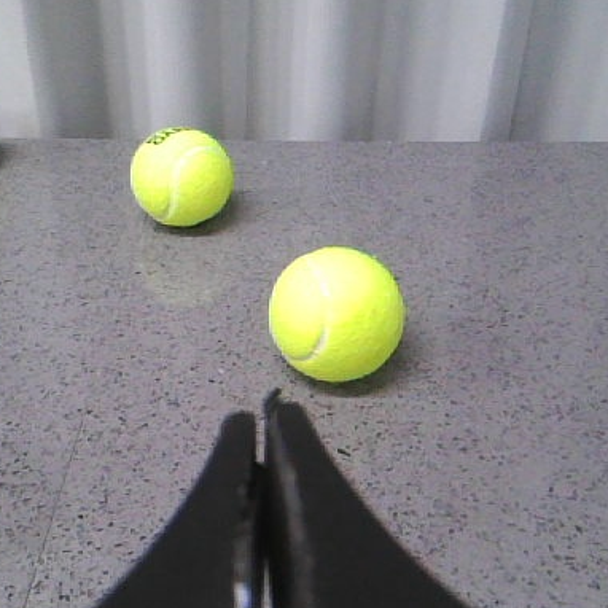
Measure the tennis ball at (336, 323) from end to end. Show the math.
Physical size ≈ 6.5 cm
Edges: (336, 247), (336, 381)
Apparent size = 381 - 247 = 134 px
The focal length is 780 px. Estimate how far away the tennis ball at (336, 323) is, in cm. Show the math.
Depth = focal length · physical size / apparent size = 780 · 6.5 / 134 = 37.8 cm
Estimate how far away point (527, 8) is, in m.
0.641
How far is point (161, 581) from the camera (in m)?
0.073
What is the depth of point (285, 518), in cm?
8.6
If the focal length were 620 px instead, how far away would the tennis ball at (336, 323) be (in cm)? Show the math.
Depth = focal length · physical size / apparent size = 620 · 6.5 / 134 = 30.1 cm
